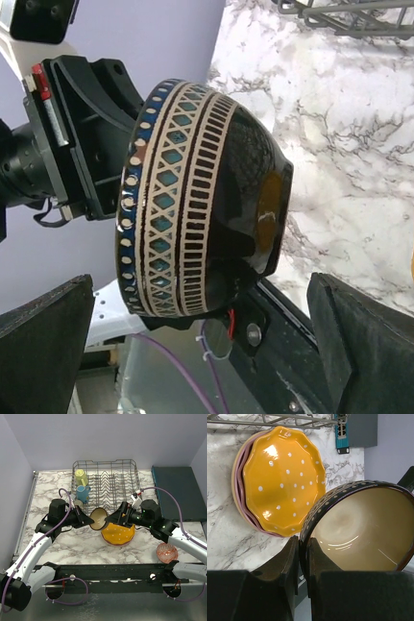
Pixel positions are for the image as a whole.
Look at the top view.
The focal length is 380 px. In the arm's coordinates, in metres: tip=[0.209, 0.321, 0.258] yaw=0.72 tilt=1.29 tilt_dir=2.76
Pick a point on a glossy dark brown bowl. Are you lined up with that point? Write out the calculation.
Glossy dark brown bowl: pixel (197, 202)
Going straight down, the gripper lands at: (203, 282)
Error right in the image ≈ 0.017 m
Error up in the image ≈ 0.027 m
Image right, in the arm's axes = (cos(yaw), sin(yaw)) = (cos(0.72), sin(0.72)) = (0.752, 0.659)
Image up, in the arm's axes = (-sin(yaw), cos(yaw)) = (-0.659, 0.752)
Move = error right × image right + error up × image up = 0.017 × (0.752, 0.659) + 0.027 × (-0.659, 0.752) = (-0.005, 0.032) m
Target = tip + move = (0.209, 0.321) + (-0.005, 0.032) = (0.204, 0.353) m
Distance to move = √((-0.005)² + 0.032²) = 0.032 m
Lined up (within 0.02 m)? 0.032 ≥ 0.02, so no
